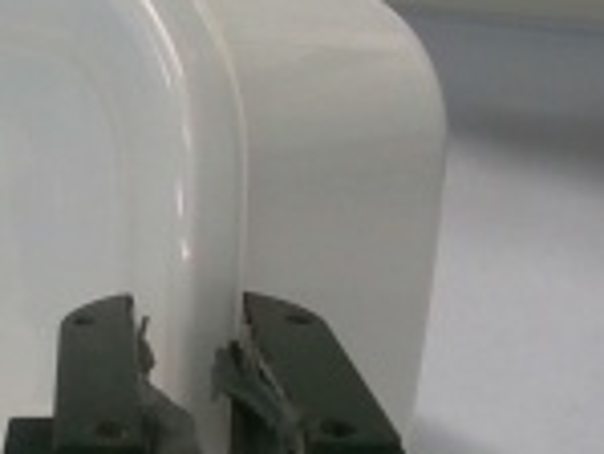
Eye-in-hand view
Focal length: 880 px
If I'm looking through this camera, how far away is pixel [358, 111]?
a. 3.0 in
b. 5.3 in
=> b
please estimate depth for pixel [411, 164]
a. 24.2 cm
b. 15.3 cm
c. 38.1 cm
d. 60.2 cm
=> b
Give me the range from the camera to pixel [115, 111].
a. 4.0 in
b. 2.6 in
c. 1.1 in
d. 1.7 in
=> a
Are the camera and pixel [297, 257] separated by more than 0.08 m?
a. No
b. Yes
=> b
